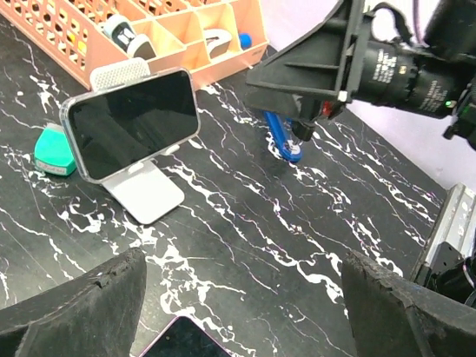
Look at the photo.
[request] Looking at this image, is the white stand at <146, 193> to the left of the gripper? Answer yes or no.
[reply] Yes
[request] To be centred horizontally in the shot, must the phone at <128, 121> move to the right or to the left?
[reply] Right
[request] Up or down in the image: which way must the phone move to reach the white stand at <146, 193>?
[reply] Down
